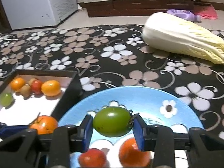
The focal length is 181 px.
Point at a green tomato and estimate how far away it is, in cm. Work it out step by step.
Location: (111, 121)
Edges: (113, 106), (113, 137)
Size in pixels = 137 - 106 = 31 px
Physical size ~ 2.4 cm
Distance = focal length * physical size / size in pixels = 181 * 2.4 / 31 = 14.0 cm
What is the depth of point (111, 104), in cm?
28.7
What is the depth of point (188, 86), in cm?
31.1
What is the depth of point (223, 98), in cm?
27.2
